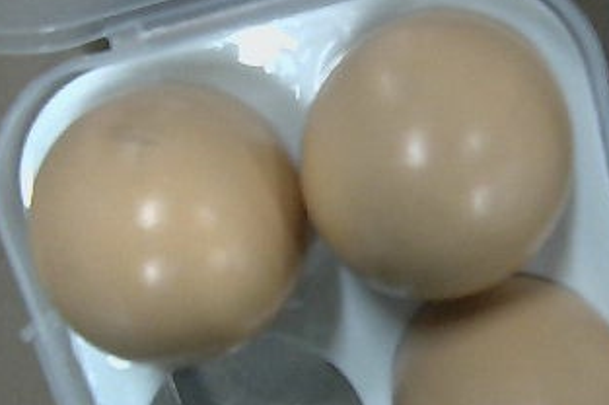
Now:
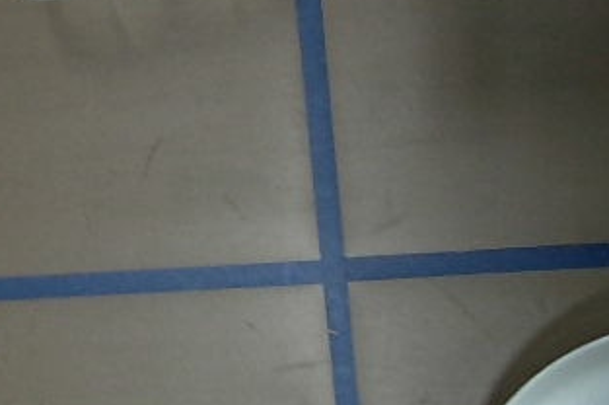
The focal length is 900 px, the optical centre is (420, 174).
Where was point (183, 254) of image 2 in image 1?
out of view
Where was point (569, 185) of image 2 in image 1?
out of view
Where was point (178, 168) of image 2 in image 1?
out of view
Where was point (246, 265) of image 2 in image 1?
out of view
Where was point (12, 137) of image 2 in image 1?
out of view
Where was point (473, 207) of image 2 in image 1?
out of view
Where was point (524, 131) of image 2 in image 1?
out of view
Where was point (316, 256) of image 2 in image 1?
out of view
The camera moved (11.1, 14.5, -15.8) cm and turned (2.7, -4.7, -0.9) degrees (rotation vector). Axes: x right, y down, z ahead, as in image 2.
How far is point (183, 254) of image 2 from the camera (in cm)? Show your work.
Match in image 1: out of view, so can't triangulate
Depth ≈ 37.0 cm
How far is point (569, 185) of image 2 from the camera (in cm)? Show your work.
Match in image 1: out of view, so can't triangulate
Depth ≈ 35.3 cm
